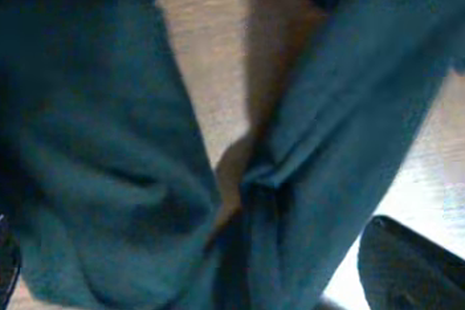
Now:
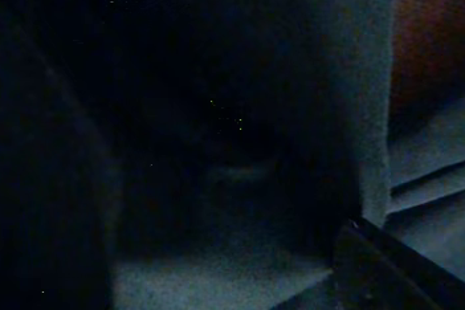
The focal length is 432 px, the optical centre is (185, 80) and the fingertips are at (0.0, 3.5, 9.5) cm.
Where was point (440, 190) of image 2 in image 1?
[310, 146]
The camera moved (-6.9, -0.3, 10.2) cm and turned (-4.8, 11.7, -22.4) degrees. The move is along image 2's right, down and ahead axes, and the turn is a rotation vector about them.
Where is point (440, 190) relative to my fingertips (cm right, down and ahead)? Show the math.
Match in image 1: (310, 146)
Lens distortion: small
With the camera's turn undone = (310, 146) rotated by (4.8, -11.7, 22.4) degrees = (194, 133)
Shift in x = 194 - 440 = -246 px
Pixels from centre = 194 - 185 = 9 px
Depth = (focal length * move right - pixels from centre * move ahead) / shift = (432 * (-6.9) - 9 * 10.2) / (-246) = (-2980.8 - 91.8) / (-246) = -3072.6 / (-246) = 12.5 cm
Right of the camera = (x - centre x) * depth / focal length = (440 - 185) * 12.5 / 432 = 7.4 cm
Down from the camera = (y - centre y) * depth / focal length = (190 - 80) * 12.5 / 432 = 3.2 cm
From the fingertips = (right, down, depth) - fingertips = (7.4, 3.2, 12.5) - (0.0, 3.5, 9.5) = (7.4, -0.3, 3.0) cm
Between the fingers? no
